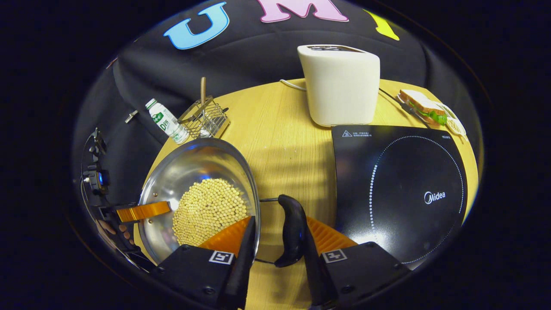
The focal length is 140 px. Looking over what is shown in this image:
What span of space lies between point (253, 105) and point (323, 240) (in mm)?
401

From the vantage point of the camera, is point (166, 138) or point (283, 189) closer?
point (283, 189)

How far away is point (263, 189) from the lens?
211 mm

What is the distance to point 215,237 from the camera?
0.09m

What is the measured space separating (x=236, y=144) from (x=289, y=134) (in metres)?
0.12

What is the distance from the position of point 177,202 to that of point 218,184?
117 mm

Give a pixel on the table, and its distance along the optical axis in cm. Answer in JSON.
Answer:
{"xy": [280, 142], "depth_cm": 26.4}

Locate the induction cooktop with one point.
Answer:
(404, 189)

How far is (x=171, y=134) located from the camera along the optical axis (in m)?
0.34

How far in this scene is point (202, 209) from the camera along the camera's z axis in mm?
203

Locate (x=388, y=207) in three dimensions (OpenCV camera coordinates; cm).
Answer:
(11.5, 5.8, 9.9)

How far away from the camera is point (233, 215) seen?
0.18 m

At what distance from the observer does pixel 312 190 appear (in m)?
0.19

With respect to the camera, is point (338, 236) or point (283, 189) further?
point (283, 189)

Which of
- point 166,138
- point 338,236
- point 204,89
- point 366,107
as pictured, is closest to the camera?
point 338,236

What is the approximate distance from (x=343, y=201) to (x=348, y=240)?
2.09 inches

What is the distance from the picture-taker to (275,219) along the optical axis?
0.577 ft

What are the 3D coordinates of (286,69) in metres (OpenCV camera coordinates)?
(0.043, -0.431, 0.487)

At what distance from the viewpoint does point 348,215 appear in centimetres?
11.4
